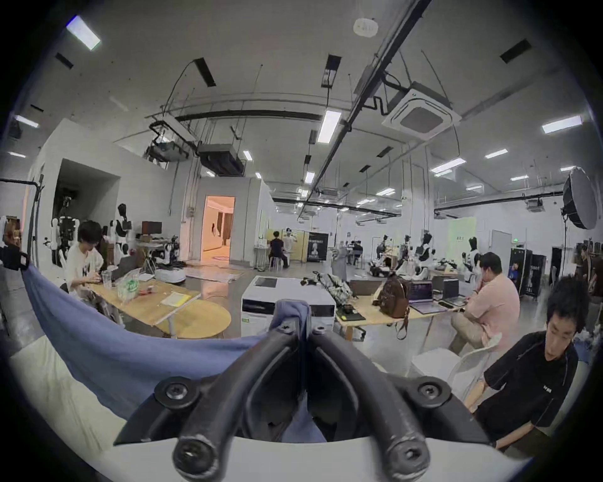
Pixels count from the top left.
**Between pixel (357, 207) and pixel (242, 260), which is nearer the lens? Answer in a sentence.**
Pixel (242, 260) and pixel (357, 207) differ in depth, and the closer of them is pixel (242, 260).

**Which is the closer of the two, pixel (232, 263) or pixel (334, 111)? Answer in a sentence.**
In this photo, of pixel (232, 263) and pixel (334, 111), the one closer to the camera is pixel (334, 111).

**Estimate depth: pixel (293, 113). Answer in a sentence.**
From the viewpoint of this photo, pixel (293, 113) is 2.99 meters away.

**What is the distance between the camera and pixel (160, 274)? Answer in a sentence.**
Pixel (160, 274) lies at roughly 2.84 meters from the camera.

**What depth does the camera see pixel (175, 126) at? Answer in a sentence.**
The depth of pixel (175, 126) is 2.70 meters.

